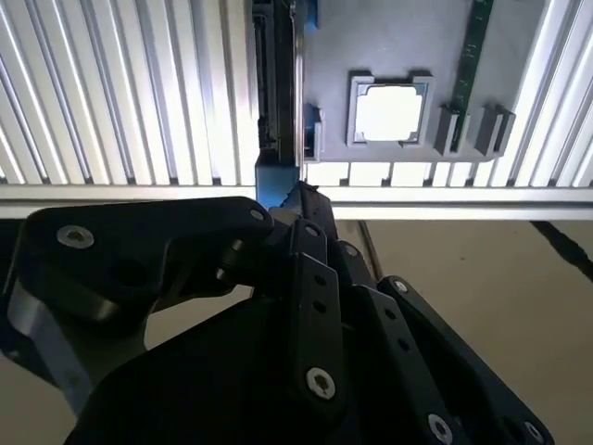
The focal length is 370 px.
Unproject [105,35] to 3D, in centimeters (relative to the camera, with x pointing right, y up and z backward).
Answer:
(-14.7, 14.3, -28.0)

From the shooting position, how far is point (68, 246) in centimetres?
7.1

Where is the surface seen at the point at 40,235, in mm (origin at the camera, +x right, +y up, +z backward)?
(-49, -3, -69)

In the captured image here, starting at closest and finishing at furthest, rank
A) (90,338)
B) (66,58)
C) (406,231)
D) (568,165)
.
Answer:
(90,338) < (66,58) < (568,165) < (406,231)

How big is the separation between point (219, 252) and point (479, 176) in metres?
0.309

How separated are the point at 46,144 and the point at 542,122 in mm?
437

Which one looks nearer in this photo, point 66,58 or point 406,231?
point 66,58

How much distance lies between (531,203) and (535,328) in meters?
1.208

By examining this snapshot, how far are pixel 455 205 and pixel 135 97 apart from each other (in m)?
0.309

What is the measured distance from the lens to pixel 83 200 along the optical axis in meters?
0.365

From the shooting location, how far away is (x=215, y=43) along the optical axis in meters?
0.281

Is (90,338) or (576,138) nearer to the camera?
(90,338)

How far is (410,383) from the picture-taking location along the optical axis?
0.073 meters

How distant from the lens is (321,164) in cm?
34.6

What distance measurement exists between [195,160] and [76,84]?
0.113 m

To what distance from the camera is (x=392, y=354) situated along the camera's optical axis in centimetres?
8.0

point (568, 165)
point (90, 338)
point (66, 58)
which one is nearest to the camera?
point (90, 338)

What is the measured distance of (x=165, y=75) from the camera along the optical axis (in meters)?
0.295

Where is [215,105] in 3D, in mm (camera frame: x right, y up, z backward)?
(-67, 97, -308)

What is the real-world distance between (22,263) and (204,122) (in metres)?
0.269

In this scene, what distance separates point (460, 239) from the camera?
1.288 metres

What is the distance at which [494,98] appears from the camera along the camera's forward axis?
29.6cm

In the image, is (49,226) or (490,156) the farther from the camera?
(490,156)
